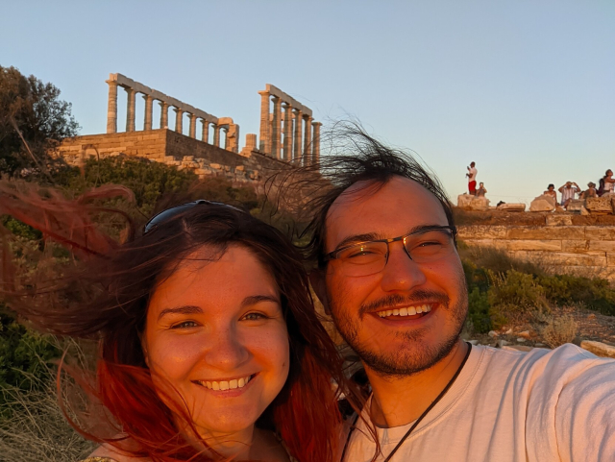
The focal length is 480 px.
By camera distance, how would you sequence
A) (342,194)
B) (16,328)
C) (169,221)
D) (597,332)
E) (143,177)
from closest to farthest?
(169,221) → (342,194) → (16,328) → (597,332) → (143,177)

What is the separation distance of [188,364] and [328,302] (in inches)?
28.0

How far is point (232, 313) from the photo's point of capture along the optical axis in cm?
160

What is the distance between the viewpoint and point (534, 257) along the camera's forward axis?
12.7 m

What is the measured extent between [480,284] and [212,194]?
8238 millimetres

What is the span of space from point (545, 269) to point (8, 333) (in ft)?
34.3

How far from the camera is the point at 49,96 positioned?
15.8 m

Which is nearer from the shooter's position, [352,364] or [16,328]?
[352,364]

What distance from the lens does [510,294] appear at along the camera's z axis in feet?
26.9

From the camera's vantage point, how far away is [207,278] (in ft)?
5.33

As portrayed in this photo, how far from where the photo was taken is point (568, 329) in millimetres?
6129

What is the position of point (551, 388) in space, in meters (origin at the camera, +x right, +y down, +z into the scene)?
(0.72, 0.47, 1.41)

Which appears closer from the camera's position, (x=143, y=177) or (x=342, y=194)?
(x=342, y=194)

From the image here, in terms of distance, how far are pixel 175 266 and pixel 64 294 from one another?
2.70 feet

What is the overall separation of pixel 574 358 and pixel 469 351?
40 cm

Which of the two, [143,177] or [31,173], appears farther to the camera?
[143,177]

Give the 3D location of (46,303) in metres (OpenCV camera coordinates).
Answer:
(-1.00, 0.28, 1.82)

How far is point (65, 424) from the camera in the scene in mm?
4152

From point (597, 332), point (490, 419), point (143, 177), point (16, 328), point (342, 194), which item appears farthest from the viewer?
point (143, 177)

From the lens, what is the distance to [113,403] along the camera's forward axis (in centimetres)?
165

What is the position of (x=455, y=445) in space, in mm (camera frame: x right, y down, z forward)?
(470, 682, 1515)

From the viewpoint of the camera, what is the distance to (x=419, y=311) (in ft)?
5.87

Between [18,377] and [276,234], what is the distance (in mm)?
4166
